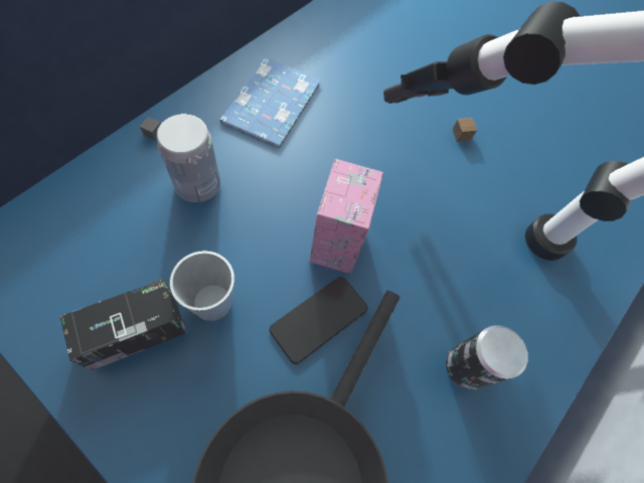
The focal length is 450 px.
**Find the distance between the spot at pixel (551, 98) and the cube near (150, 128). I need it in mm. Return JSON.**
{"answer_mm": 787}

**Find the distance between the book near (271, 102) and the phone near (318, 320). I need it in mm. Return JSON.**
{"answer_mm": 422}

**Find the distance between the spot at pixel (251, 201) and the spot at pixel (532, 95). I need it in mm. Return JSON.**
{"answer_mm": 620}

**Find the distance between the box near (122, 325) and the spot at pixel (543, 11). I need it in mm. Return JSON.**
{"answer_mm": 605}

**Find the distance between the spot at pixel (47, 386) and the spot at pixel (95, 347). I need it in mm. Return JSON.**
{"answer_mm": 115}

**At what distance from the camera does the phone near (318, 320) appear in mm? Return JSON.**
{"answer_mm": 665}

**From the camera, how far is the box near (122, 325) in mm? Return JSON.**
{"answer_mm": 573}

